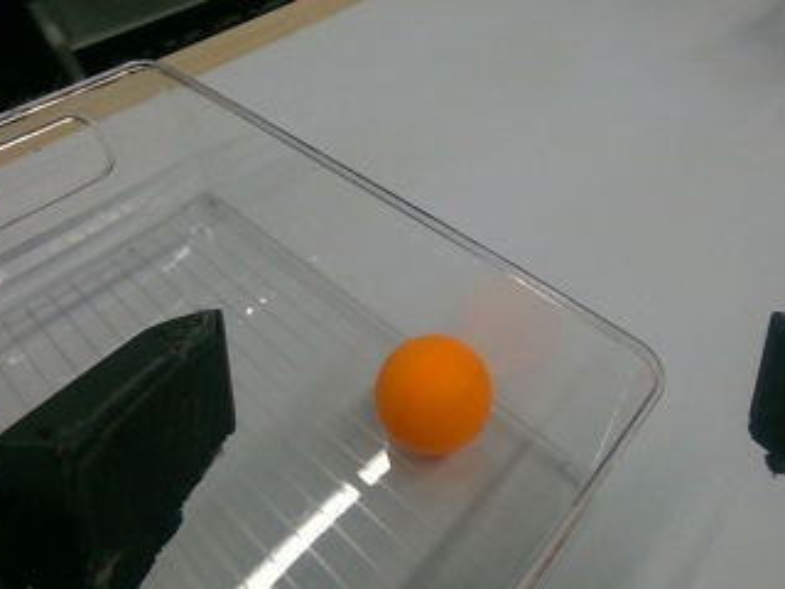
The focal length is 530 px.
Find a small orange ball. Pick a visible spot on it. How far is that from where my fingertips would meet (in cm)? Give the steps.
Where the fingertips would meet: pixel (492, 325), depth ~ 11.2 cm
Small orange ball: pixel (435, 379), depth ~ 16.8 cm
Forward = object depth - fingertip depth = 16.8 - 11.2 = 5.6 cm
Right of the fingertips ~ -1.3 cm
Down from the fingertips ~ 2.0 cm
Total distance = sqrt(forward**2 + right**2 + down**2) = sqrt(5.6**2 + (-1.3)**2 + 2.0**2) = 6.1 cm
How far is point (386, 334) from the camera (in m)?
0.230
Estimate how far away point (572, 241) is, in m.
0.265
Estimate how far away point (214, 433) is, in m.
0.080
